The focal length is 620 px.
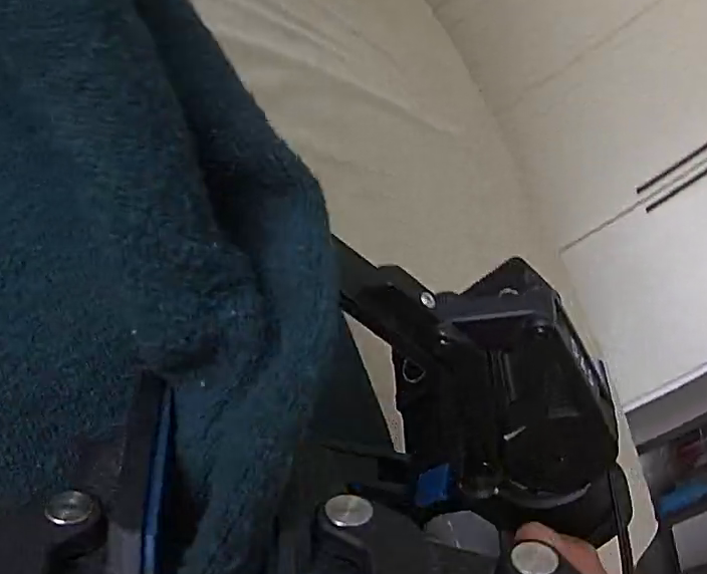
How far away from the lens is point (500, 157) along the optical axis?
1066mm

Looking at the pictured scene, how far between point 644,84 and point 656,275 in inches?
21.97

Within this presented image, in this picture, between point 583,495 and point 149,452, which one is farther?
point 583,495

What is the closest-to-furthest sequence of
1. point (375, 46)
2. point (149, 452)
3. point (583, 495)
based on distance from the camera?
point (149, 452) < point (583, 495) < point (375, 46)

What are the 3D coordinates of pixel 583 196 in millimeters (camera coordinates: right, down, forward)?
(712, -255, 1779)

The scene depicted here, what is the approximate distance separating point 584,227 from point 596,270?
0.13 metres

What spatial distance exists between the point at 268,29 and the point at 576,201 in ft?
4.80

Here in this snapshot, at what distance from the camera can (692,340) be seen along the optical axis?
158.2 cm

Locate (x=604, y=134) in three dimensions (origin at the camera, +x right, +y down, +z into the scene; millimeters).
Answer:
(785, -433, 1743)

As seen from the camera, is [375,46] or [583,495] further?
[375,46]

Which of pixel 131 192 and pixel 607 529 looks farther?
pixel 607 529

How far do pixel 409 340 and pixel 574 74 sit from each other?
1896 millimetres

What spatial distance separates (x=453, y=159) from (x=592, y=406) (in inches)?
26.53

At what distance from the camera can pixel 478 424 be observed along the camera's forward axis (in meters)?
0.17

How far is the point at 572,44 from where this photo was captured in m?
1.80

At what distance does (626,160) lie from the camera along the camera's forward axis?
1.70 m

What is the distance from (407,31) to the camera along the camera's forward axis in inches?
38.58

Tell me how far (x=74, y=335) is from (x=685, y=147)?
1856 mm

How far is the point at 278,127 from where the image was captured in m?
0.46

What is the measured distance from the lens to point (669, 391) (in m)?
1.61

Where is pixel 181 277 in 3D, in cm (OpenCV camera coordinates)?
(-3.2, -0.2, 11.4)

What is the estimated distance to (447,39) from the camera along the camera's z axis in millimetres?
1251

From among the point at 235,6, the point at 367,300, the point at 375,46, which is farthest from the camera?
the point at 375,46
